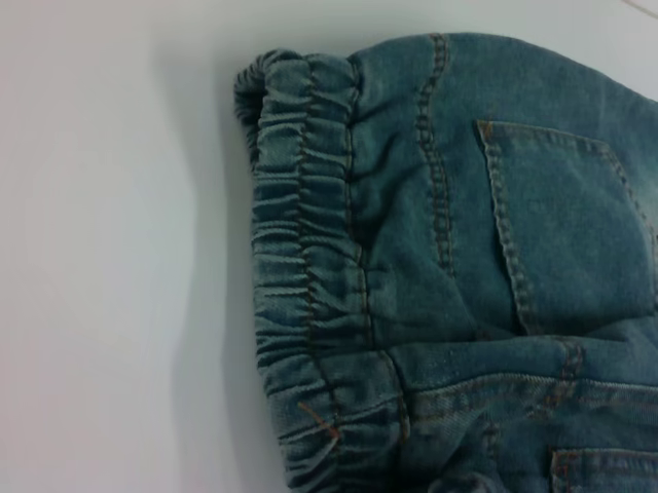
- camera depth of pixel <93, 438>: 18.5 cm.
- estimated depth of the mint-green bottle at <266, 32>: Not in view.
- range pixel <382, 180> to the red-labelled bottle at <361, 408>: Red-labelled bottle not found.
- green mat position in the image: Not in this picture.
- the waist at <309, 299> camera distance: 23.0 cm.
